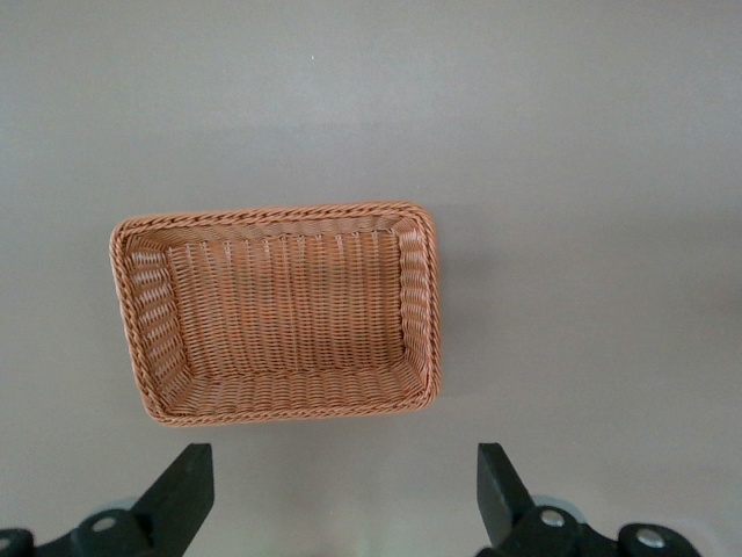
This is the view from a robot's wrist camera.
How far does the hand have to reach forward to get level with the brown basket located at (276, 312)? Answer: About 387 millimeters
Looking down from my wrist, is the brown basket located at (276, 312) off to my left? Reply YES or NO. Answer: YES
